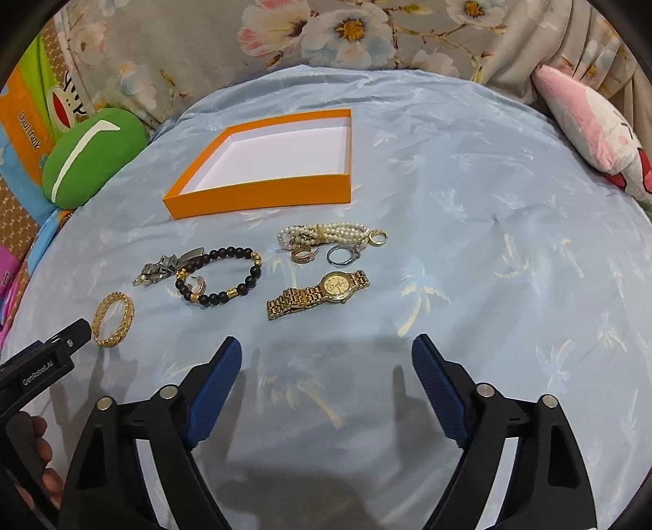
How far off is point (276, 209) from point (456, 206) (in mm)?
169

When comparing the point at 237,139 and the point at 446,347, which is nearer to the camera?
the point at 446,347

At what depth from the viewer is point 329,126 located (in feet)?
1.121

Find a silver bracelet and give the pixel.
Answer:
[167, 265]

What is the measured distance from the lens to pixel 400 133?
30.9 cm

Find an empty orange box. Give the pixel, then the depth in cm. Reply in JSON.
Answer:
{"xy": [265, 162], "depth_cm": 29.9}

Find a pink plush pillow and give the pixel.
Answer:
[595,130]

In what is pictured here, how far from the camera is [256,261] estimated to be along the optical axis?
0.185 metres

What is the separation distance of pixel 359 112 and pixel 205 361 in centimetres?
43.5

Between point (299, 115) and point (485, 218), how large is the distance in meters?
0.303

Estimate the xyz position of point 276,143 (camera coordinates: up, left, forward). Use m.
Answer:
(0.192, 0.075, 0.331)

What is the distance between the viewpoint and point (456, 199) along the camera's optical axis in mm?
212

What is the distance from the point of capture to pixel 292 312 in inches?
6.35

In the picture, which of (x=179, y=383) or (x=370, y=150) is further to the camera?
(x=370, y=150)

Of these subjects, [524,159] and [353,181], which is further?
[524,159]

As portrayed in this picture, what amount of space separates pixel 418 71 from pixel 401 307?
626 millimetres

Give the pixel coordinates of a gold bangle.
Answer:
(113, 314)

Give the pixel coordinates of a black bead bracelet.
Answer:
(220, 275)

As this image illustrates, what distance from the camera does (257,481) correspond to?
0.097 meters

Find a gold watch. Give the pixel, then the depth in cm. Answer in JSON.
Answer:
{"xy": [320, 294], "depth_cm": 16.5}

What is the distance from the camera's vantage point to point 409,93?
1.264ft

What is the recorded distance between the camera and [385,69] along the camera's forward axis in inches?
18.21

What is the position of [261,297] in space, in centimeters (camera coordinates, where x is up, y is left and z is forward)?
(-1.6, 4.6, 17.2)
